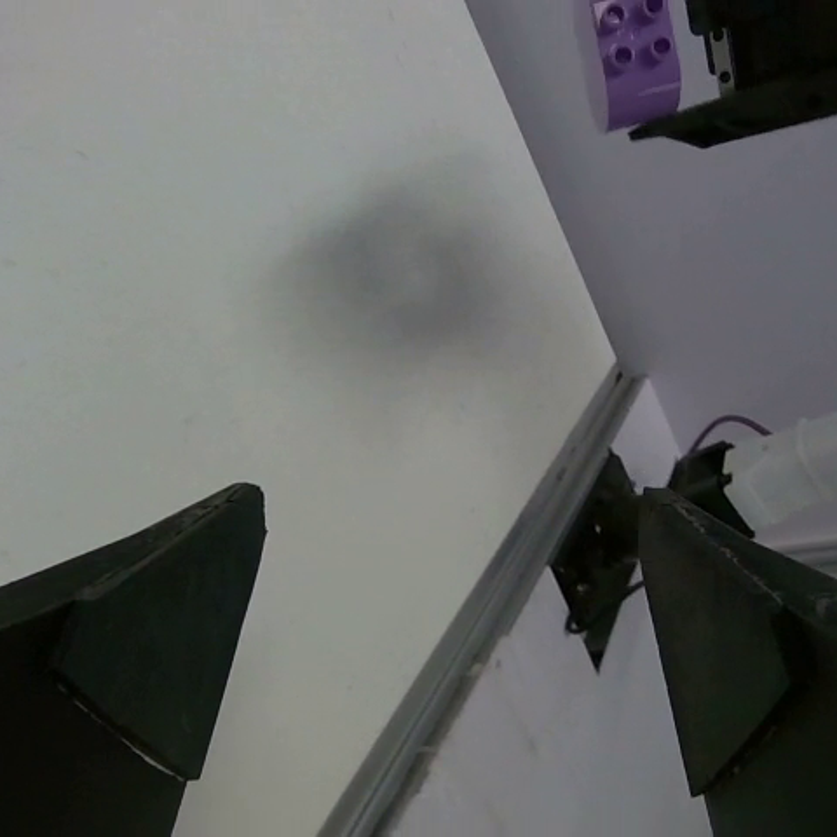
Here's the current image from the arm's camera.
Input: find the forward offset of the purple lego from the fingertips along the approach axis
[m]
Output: Around 0.223 meters to go.
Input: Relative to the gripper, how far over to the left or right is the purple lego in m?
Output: Looks like 0.068 meters to the right.
